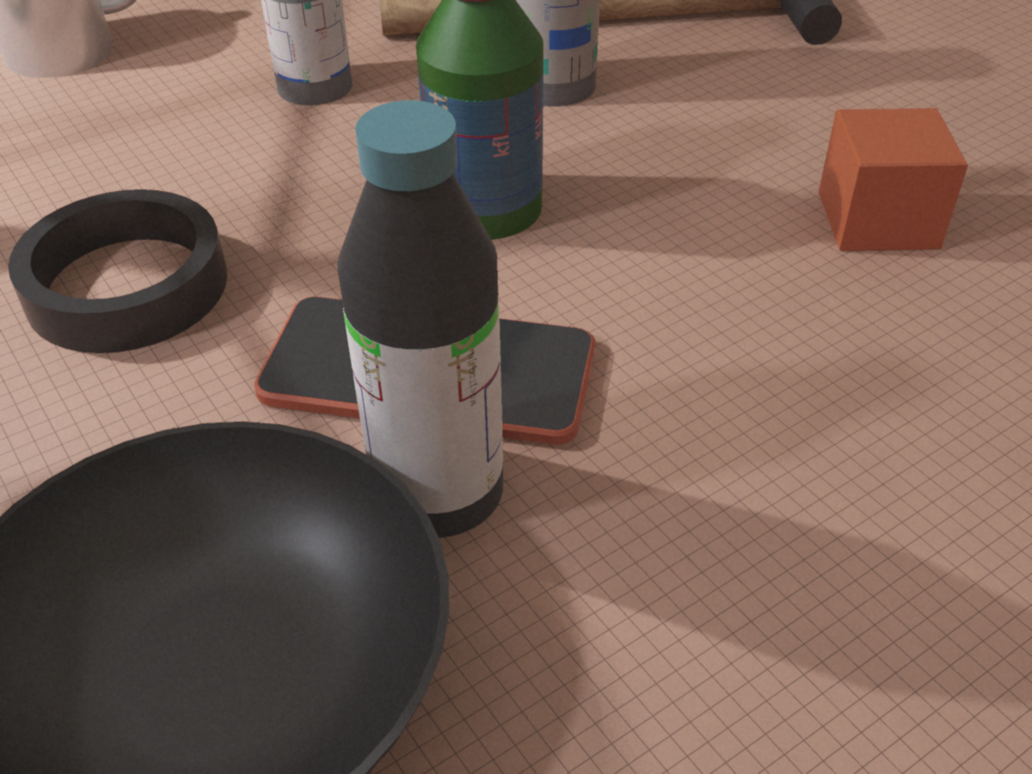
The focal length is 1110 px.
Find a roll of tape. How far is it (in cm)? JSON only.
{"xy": [127, 312], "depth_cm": 49.3}
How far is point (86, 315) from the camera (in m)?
0.490
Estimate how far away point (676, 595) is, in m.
0.408
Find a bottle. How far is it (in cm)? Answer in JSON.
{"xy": [424, 317], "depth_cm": 35.0}
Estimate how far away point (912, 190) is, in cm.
52.9
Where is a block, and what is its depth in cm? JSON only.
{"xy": [891, 179], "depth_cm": 52.4}
